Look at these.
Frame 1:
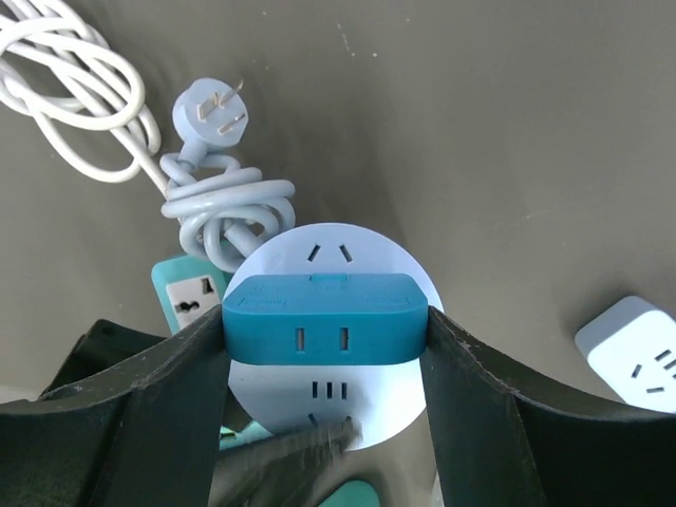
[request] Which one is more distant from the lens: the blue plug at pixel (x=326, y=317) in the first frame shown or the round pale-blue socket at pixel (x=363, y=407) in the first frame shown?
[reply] the round pale-blue socket
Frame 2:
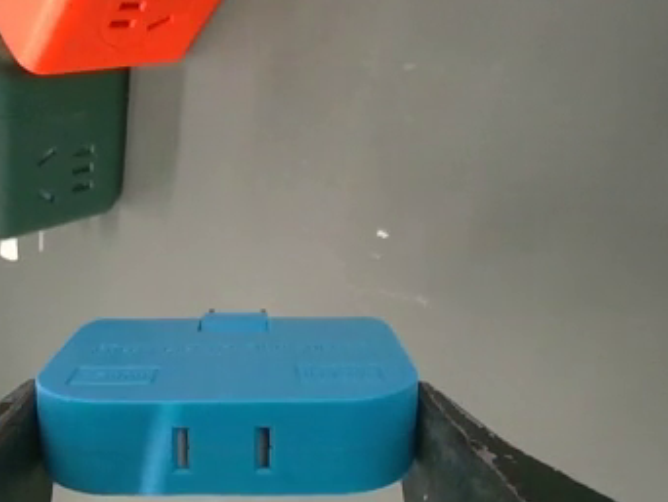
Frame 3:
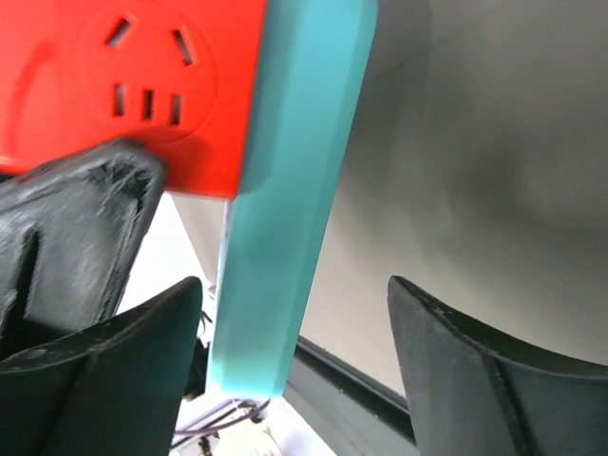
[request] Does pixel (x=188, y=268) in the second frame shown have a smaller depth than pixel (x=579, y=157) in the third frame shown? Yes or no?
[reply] no
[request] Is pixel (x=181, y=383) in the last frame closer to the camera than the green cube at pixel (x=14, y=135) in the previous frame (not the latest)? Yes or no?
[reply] yes
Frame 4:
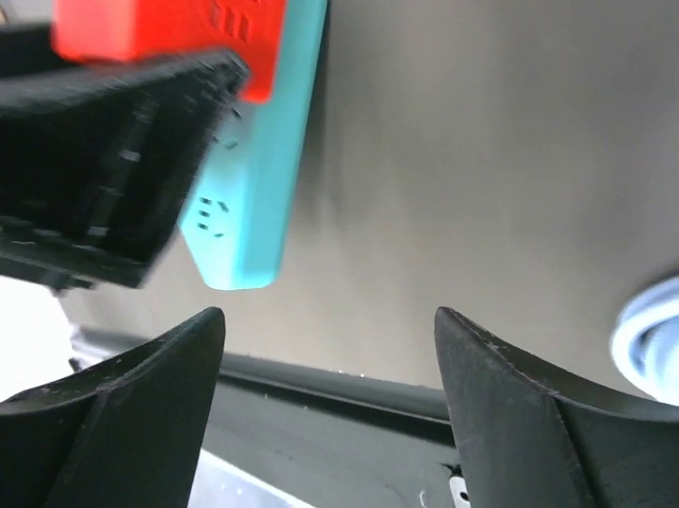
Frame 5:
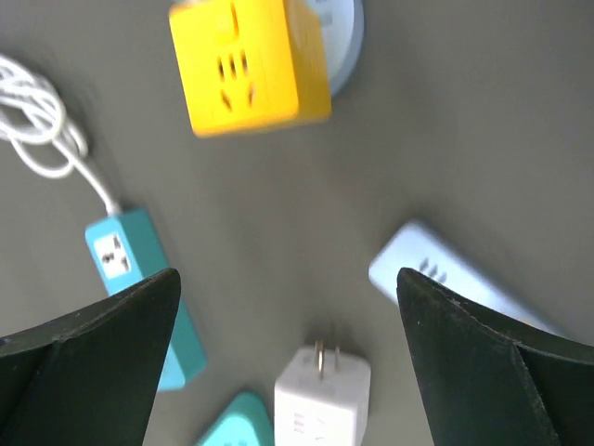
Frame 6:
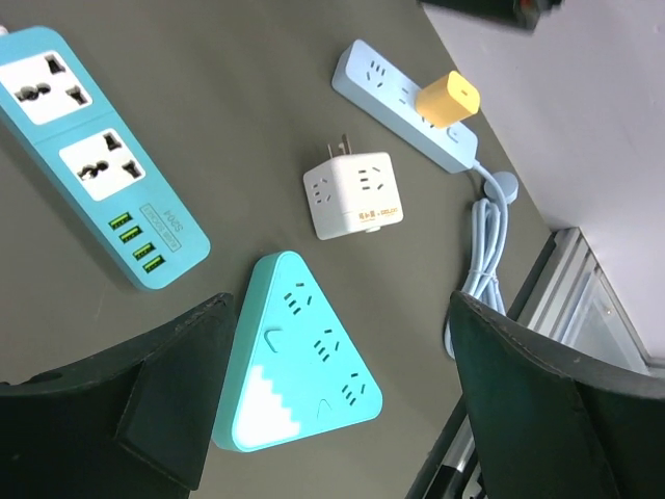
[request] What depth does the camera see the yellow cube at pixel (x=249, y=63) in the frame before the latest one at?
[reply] 0.166 m
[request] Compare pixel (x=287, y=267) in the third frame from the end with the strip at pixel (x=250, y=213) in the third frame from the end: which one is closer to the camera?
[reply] the strip at pixel (x=250, y=213) in the third frame from the end
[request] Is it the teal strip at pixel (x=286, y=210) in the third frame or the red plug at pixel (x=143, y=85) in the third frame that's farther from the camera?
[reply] the teal strip
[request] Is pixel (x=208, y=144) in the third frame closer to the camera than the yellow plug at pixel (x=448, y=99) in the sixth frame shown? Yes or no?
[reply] yes
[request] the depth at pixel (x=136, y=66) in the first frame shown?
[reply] 0.253 m
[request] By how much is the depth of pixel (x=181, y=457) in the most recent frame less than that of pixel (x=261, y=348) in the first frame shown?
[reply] 0.026 m
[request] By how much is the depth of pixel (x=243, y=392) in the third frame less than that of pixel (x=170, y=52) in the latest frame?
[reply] 0.155 m
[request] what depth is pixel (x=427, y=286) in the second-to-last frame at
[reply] 0.121 m
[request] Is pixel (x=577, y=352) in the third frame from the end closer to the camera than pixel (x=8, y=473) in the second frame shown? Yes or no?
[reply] no
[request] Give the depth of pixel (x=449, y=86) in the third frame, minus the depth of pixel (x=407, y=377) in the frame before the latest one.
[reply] -0.141 m
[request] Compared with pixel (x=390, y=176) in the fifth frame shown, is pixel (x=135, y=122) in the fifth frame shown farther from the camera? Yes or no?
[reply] yes
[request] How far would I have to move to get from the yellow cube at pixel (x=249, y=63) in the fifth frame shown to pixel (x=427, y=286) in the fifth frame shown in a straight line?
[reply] 0.123 m
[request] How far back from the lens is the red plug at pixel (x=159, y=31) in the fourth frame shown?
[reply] 0.127 m
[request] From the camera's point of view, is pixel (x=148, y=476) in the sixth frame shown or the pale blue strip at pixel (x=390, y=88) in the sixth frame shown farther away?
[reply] the pale blue strip at pixel (x=390, y=88) in the sixth frame shown
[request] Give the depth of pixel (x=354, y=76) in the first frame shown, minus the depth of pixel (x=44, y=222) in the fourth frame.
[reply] 0.111 m
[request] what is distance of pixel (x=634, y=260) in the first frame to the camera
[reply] 0.222 m
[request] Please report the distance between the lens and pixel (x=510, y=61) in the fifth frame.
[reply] 0.199 m
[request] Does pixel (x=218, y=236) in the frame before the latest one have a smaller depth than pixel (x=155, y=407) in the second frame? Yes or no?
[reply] no
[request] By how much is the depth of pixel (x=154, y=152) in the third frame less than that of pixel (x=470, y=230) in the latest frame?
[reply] 0.368 m
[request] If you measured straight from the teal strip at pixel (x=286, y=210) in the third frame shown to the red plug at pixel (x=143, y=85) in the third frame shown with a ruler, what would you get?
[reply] 0.049 m
